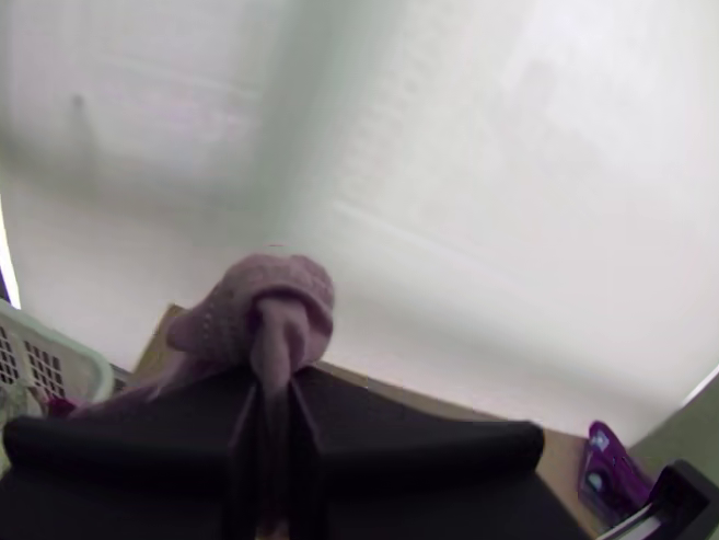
Which object lies further away from the lens, the point at (366, 31) or the point at (497, 115)? point at (497, 115)
Which object lies further away from the lens, the point at (157, 213) or the point at (371, 30)? point at (157, 213)
Which object lies further away from the lens, the point at (174, 188) or the point at (501, 88)? point at (174, 188)
Give me the range from the camera to the point at (486, 397). (Unit: millimetres) Leave out the unit. 705
what's the real distance the point at (174, 188) to the point at (157, 213)
(Unit: millimetres) Leave out the unit. 51
